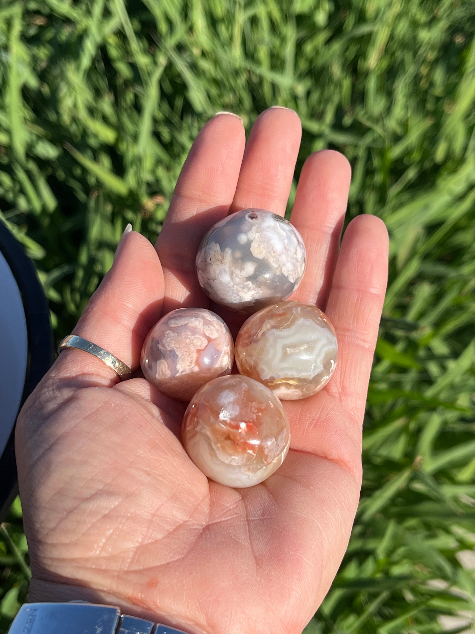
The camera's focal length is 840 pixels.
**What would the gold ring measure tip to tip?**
About 2.1 centimetres.

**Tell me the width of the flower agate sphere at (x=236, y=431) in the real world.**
About 2.9 centimetres.

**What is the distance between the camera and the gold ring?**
About 23.1 centimetres.

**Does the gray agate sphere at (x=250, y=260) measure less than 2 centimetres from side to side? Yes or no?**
No.

